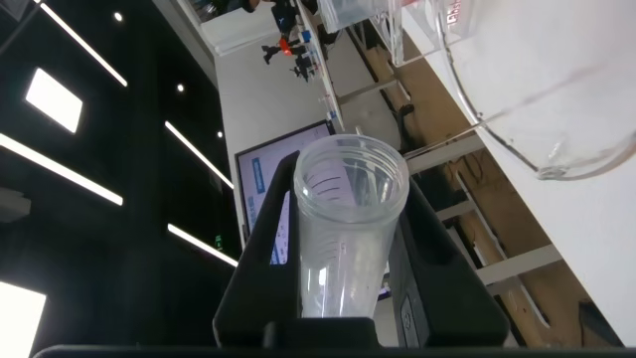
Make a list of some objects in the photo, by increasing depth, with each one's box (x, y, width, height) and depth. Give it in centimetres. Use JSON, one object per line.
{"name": "clear glass dish", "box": [430, 0, 206, 180], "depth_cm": 21.2}
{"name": "computer monitor", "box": [236, 120, 99, 145], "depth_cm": 350.4}

